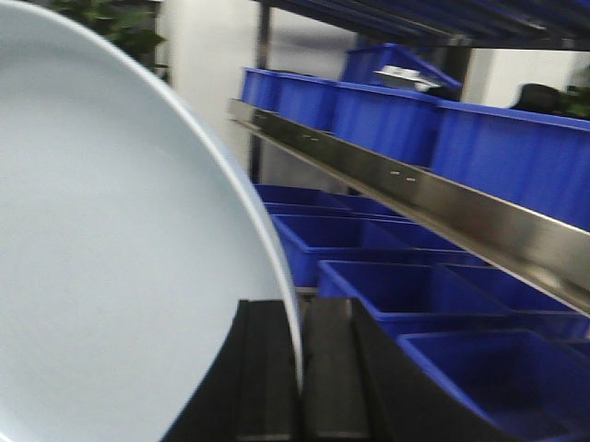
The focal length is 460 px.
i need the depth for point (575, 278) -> roughly 0.643 m
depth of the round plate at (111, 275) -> roughly 0.146 m
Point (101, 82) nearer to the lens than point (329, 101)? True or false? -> true
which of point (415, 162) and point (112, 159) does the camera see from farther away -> point (415, 162)
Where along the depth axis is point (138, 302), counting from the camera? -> roughly 0.145 m
